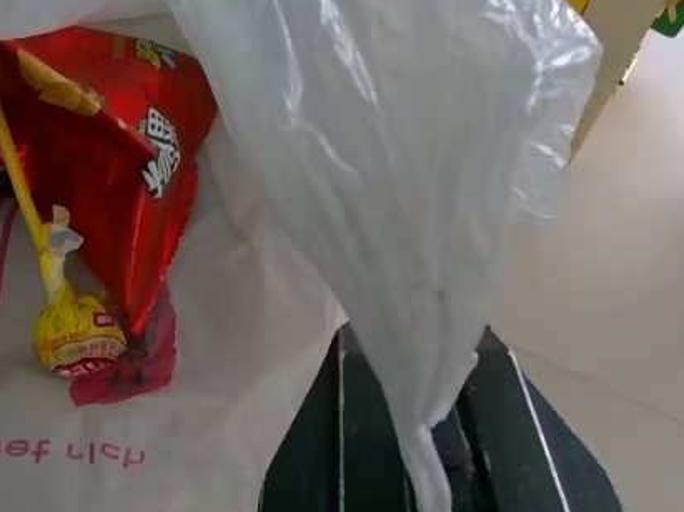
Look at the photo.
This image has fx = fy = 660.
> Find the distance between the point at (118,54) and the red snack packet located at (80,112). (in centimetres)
3.3 centimetres.
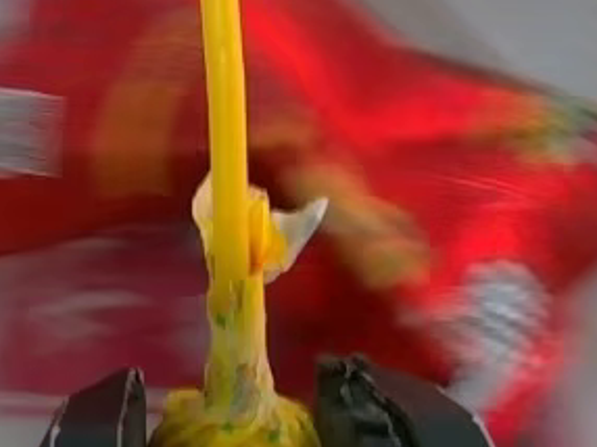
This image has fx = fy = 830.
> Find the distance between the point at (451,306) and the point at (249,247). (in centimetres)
5.7 centimetres.
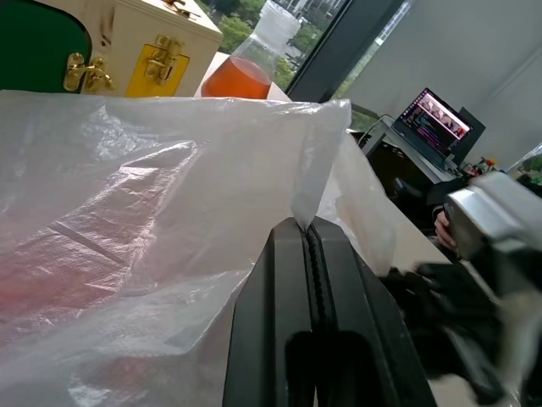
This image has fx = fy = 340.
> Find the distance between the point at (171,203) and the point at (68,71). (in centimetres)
15.1 centimetres.
